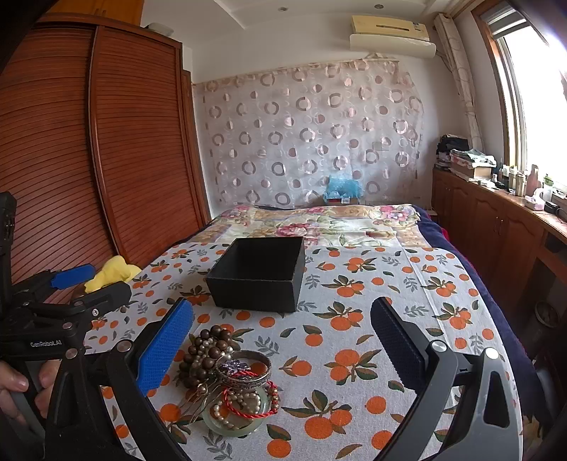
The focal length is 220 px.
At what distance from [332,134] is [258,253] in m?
1.901

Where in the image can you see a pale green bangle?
(236, 421)

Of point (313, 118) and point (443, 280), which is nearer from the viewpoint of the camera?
point (443, 280)

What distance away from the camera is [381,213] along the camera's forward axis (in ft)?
4.382

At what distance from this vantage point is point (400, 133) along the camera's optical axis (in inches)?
66.59

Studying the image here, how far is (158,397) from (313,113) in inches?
87.38

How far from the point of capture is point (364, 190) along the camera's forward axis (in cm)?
204.6

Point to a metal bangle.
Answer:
(245, 367)

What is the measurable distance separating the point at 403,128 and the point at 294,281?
2112 mm

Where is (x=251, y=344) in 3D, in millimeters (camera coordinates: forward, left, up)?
(248, 39, -131)

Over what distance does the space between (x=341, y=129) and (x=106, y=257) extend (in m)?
2.095

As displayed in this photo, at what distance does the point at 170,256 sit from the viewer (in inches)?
19.56

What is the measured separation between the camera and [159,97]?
0.940 m

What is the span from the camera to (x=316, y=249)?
1.436 ft

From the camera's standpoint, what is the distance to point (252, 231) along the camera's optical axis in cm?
135.2

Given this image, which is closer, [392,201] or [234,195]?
[392,201]

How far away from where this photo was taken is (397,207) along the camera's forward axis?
4.457 feet

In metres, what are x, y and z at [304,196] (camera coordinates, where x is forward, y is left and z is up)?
(2.222, -0.232, 0.443)

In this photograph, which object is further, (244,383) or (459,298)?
(459,298)
